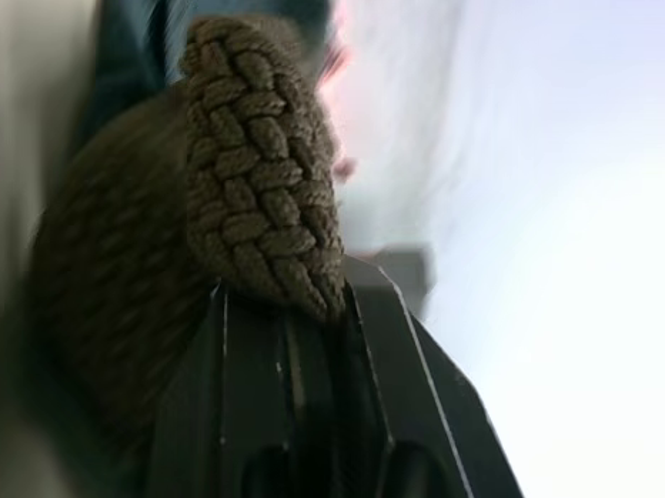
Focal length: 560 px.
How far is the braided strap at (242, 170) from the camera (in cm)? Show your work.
Real size ≈ 1.9 cm
Edges: (188, 172), (330, 167)
Apparent size = √((330 − 188)² + (172 − 167)²) = 142 px
Distance from the camera = focal length × real size / apparent size = 560 × 1.9 / 142 = 7.5 cm
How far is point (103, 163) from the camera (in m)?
0.096
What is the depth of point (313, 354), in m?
0.067
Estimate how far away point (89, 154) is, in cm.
9.9
